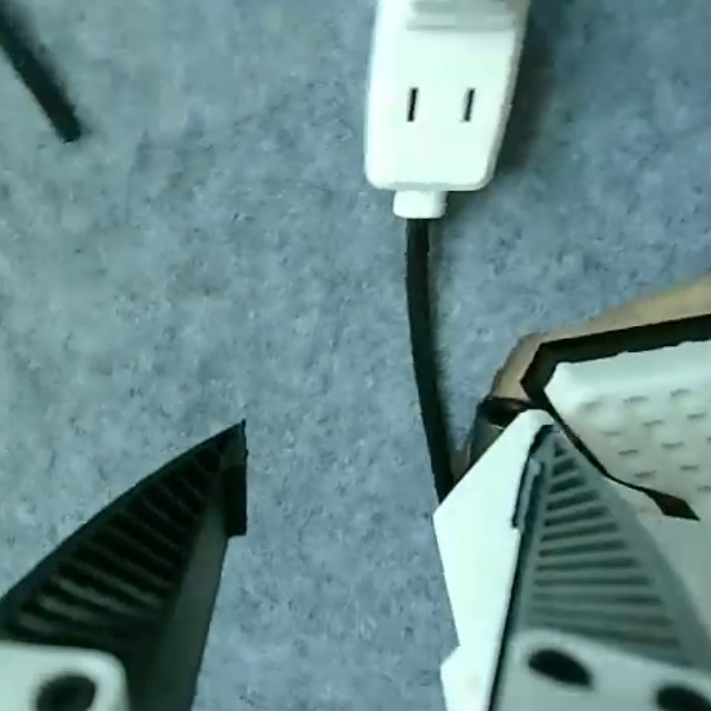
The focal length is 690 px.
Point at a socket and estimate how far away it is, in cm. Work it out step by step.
Position in the image: (447, 91)
Opposite edges: (367, 86), (510, 105)
Apparent span = sqrt((510 - 367)**2 + (105 - 86)**2) = 144 px
Real span ~ 2.9 cm
Distance = focal length * real span / apparent span = 690 * 2.9 / 144 = 13.9 cm
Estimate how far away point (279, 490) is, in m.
0.208
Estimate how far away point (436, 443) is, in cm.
19.7
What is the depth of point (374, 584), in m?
0.220
